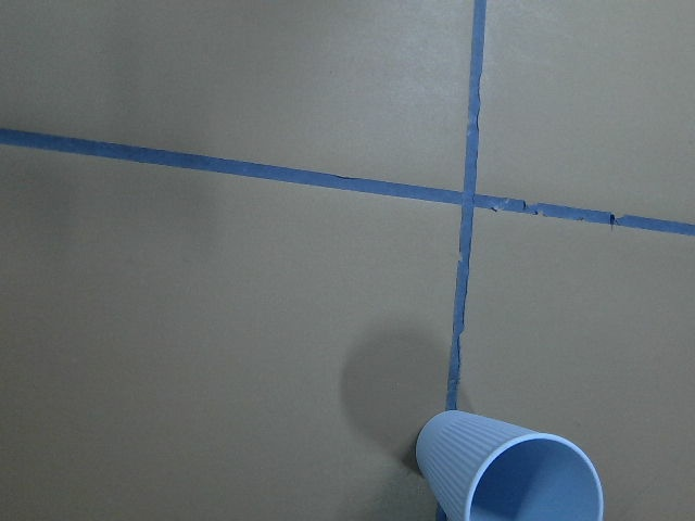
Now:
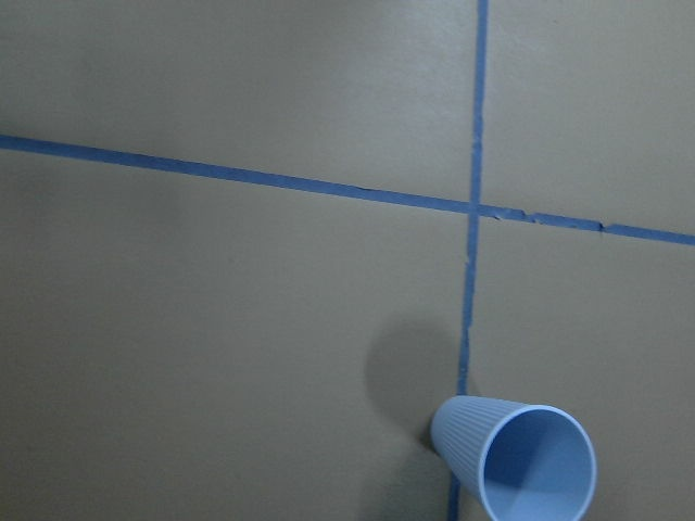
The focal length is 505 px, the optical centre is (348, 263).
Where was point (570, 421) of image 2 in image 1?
[574, 451]
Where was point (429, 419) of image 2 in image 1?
[413, 437]
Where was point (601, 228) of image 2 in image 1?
[612, 220]
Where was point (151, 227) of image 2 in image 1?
[94, 219]
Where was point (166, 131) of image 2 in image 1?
[111, 108]
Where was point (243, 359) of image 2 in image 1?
[202, 371]
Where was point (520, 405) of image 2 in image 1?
[516, 431]
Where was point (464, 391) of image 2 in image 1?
[453, 405]
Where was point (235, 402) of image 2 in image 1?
[191, 419]
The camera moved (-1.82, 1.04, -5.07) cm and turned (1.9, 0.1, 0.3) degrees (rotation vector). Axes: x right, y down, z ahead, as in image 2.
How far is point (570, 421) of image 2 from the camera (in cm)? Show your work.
Same point in image 1: (574, 451)
Lens distortion: small
Without the rotation = (574, 451) rotated by (-1.9, -0.1, -0.3) degrees = (577, 469)
Shift in y = 469 − 421 = 48 px
Pixels from centre = 469 − 263 = 206 px
Depth = (focal length × move down − pixels from centre × move ahead) ÷ shift = (505 × 1.04 − 206 × (-5.07)) ÷ 48 = (525.2 − (-1044.42)) ÷ 48 = 1569.62 ÷ 48 = 32.7 cm
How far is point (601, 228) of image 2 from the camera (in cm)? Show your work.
Same point in image 1: (612, 220)
Lens distortion: small
Without the rotation = (612, 220) rotated by (-1.9, -0.1, -0.3) degrees = (610, 235)
Shift in x = 610 − 601 = 9 px, too small to triangulate
Estimated depth ≈ 46.5 cm
